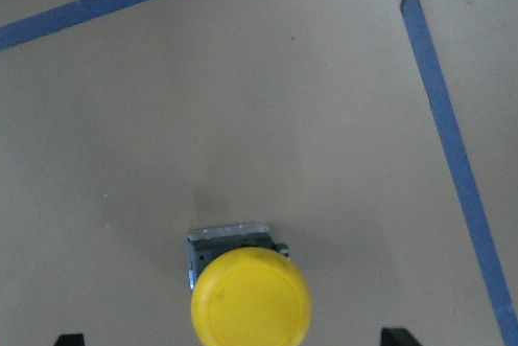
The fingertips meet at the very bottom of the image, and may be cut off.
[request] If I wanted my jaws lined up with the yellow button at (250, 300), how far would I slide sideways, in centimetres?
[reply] right by 0.6
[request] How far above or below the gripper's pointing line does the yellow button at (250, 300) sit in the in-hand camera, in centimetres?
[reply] up by 1.8
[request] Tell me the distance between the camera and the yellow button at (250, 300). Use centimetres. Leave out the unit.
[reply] 15.2
